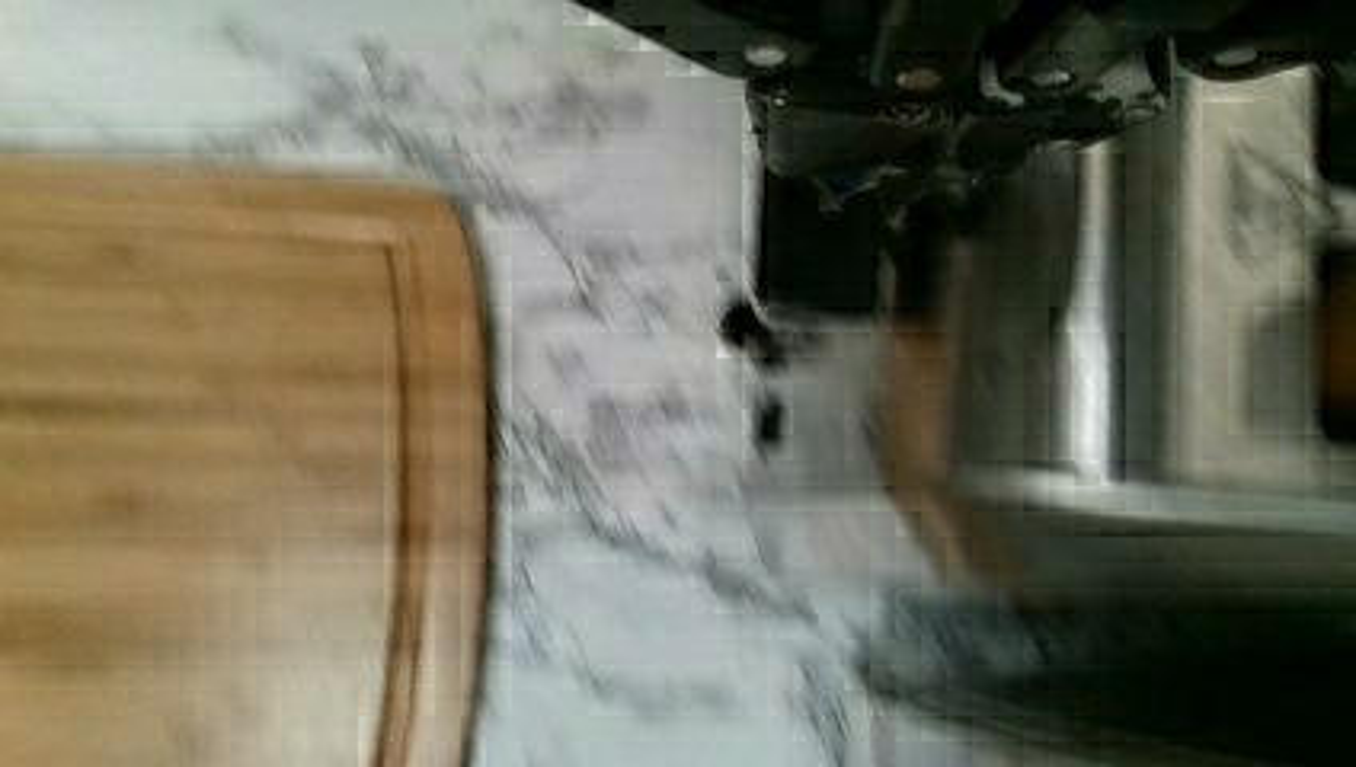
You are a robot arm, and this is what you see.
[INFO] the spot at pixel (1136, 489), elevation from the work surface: 18 cm
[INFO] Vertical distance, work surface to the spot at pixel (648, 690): 0 cm
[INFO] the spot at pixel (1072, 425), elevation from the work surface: 17 cm
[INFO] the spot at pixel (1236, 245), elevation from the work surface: 19 cm
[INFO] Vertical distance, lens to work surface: 34 cm
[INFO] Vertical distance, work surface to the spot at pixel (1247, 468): 18 cm
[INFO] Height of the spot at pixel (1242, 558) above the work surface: 18 cm
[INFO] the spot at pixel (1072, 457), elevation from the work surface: 17 cm
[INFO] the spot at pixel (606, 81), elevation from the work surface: 0 cm
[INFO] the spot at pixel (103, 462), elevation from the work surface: 2 cm
